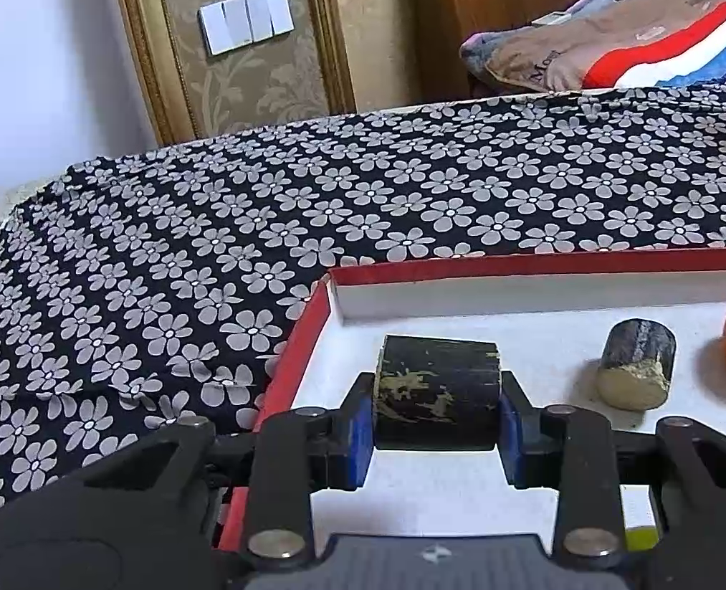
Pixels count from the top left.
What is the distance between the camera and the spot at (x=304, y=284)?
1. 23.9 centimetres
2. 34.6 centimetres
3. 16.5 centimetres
2
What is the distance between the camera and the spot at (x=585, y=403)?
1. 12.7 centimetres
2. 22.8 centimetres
2
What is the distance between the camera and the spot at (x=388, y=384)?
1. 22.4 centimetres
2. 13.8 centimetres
2
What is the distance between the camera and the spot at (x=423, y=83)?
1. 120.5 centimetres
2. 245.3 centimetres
1
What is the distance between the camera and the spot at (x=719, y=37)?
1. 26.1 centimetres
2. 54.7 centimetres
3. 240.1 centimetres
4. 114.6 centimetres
4
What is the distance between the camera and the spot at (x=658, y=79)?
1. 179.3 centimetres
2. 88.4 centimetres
2
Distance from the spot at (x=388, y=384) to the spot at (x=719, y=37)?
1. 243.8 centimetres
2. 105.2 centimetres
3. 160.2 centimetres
3
